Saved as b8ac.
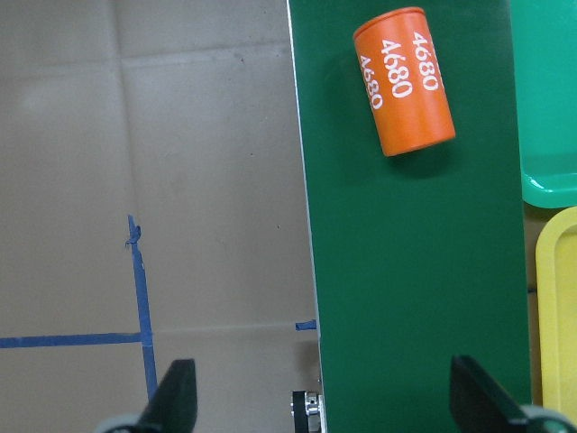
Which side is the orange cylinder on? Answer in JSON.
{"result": "right"}
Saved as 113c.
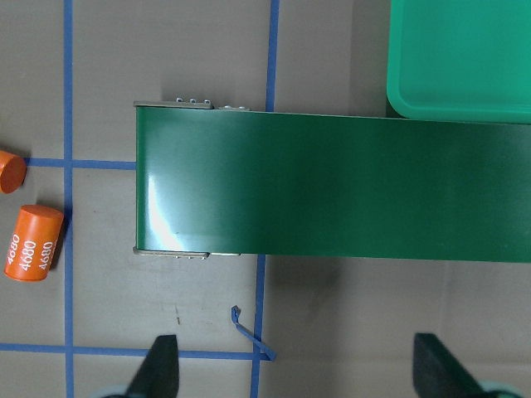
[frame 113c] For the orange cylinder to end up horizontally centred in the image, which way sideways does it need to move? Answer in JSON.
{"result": "right"}
